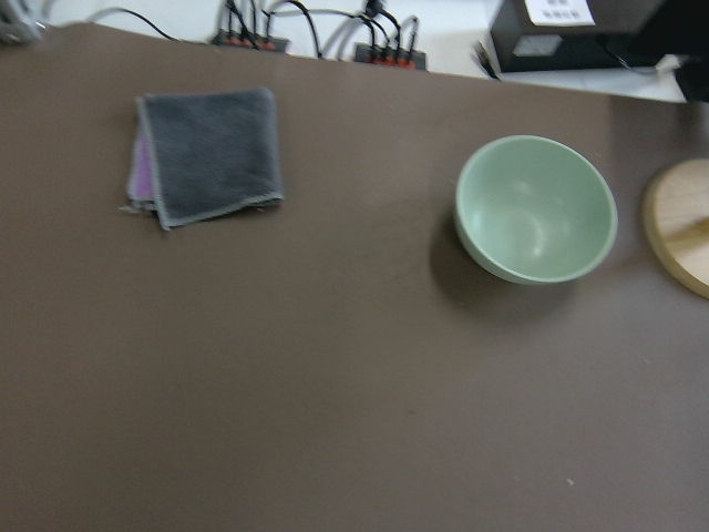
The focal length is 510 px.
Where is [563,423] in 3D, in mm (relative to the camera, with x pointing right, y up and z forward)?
(168, -129, 415)

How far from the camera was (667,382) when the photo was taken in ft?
1.430

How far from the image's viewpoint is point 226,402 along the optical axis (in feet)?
1.296

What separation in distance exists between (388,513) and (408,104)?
1.222ft

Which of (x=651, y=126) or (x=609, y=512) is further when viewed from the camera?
(x=651, y=126)

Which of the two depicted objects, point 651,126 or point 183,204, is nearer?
point 183,204

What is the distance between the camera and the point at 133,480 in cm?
36.9

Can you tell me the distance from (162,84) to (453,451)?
16.72 inches

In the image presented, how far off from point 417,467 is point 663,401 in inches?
8.59

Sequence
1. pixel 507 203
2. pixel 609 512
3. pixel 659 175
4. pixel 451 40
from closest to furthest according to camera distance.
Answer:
pixel 609 512
pixel 507 203
pixel 659 175
pixel 451 40

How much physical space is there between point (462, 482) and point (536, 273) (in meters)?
0.181

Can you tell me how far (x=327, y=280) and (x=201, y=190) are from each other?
0.138 m

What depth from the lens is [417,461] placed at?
39.4 centimetres

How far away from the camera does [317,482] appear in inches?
14.99

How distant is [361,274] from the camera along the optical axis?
1.458ft

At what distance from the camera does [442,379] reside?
0.418 metres

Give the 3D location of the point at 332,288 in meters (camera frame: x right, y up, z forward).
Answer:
(-0.020, -0.021, 0.437)

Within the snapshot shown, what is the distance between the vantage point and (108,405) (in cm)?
38.6

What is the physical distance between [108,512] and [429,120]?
431 mm

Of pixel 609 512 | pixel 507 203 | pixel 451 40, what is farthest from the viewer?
pixel 451 40

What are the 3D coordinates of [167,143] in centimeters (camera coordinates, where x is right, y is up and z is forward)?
(-17.0, 10.9, 46.2)

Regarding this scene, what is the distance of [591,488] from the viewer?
1.308ft

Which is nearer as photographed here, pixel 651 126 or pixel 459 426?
pixel 459 426
